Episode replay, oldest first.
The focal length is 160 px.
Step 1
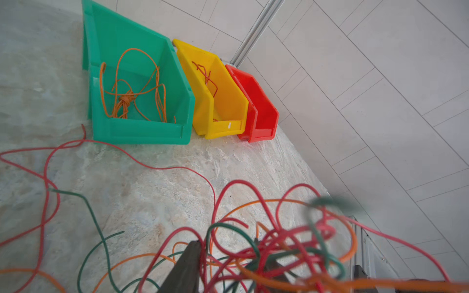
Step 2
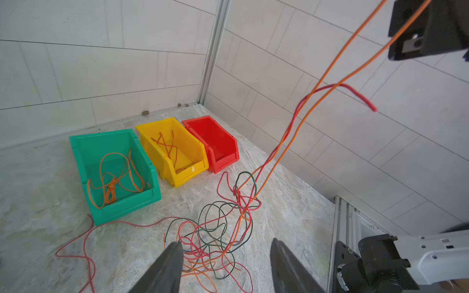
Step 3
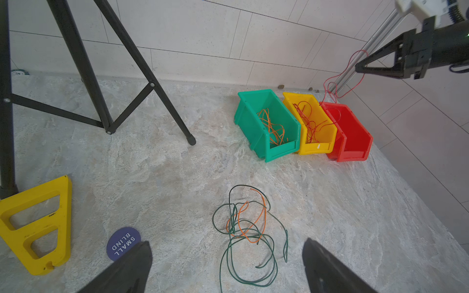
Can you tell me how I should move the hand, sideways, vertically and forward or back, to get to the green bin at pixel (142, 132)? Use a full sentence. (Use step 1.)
I can touch the green bin at pixel (142, 132) with my fingertips by moving 109 millimeters to the left, 16 millimeters up and 136 millimeters forward.
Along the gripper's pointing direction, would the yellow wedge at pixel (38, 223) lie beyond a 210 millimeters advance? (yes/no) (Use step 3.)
No
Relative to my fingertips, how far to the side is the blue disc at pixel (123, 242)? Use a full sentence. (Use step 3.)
The arm's lateral step to align the jaws with the blue disc at pixel (123, 242) is 166 millimeters to the left.
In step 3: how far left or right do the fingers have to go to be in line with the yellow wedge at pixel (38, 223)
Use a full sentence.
The arm's lateral step to align the jaws with the yellow wedge at pixel (38, 223) is 275 millimeters to the left.
